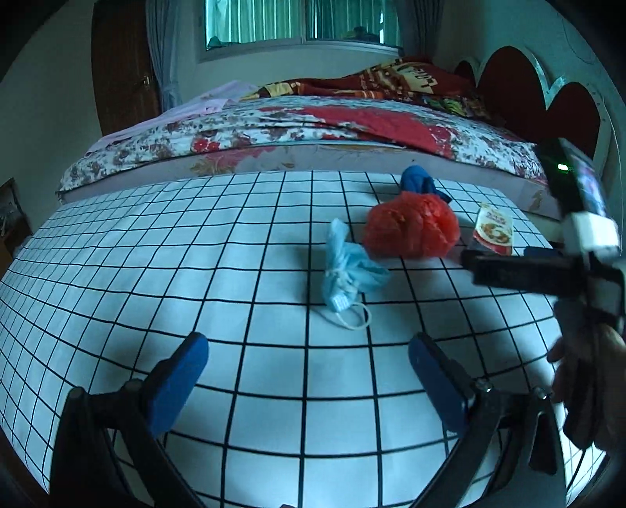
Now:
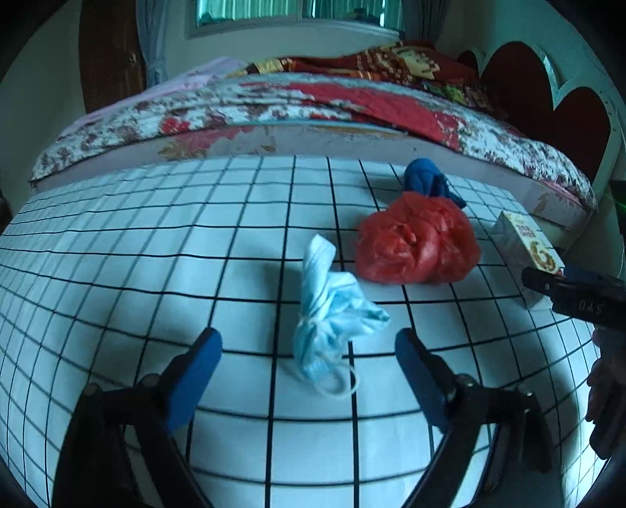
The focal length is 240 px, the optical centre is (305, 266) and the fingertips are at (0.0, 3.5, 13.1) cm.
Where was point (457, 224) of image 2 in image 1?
[439, 212]
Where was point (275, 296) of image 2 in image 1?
[306, 267]
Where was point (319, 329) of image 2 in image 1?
[340, 275]
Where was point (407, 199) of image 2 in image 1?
[400, 196]
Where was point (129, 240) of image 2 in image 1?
[179, 234]
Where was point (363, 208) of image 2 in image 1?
[369, 208]
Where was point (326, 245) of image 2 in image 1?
[342, 224]
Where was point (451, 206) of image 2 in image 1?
[438, 200]
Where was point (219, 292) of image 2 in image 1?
[263, 266]
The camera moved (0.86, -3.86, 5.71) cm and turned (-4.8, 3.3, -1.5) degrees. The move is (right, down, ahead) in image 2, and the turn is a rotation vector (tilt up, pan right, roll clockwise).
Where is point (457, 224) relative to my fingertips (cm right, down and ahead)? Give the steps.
Same point in image 1: (439, 212)
Lens distortion: noticeable, but triangulation still works here
With the camera's turn undone = (439, 212) rotated by (4.8, -3.3, 1.5) degrees = (426, 196)
Parallax in x = 426 − 457 = -31 px
Pixels from centre = 426 − 305 = 121 px
Depth = (focal length × move right − pixels from centre × move ahead) / parallax = (240 × 0.86 − 121 × 5.71) / (-31) = (206.4 − 690.91) / (-31) = -484.51 / (-31) = 15.6 cm
Right of the camera ≈ 11.8 cm
Down from the camera ≈ -3.2 cm
Offset = (right, down, depth) − fingertips = (11.8, -3.2, 15.6) − (0.0, 3.5, 13.1) = (11.8, -6.7, 2.5) cm
Is that point where the fingertips would close? no
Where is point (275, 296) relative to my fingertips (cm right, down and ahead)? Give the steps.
Same point in image 1: (306, 267)
Lens distortion: small
With the camera's turn undone = (306, 267) rotated by (4.8, -3.3, 1.5) degrees = (292, 247)
Parallax in y = 247 − 296 = -49 px
Pixels from centre = 247 − 266 = -19 px
Depth = (focal length × move down − pixels from centre × move ahead) / parallax = (240 × (-3.86) − (-19) × 5.71) / (-49) = (-926.4 − (-108.49)) / (-49) = -817.91 / (-49) = 16.7 cm
Right of the camera = (x − centre x) × depth / focal length = (275 − 305) × 16.7 / 240 = -2.1 cm
Down from the camera = (y − centre y) × depth / focal length = (296 − 266) × 16.7 / 240 = 2.1 cm
Offset = (right, down, depth) − fingertips = (-2.1, 2.1, 16.7) − (0.0, 3.5, 13.1) = (-2.1, -1.4, 3.6) cm
Is that point where the fingertips would close? no
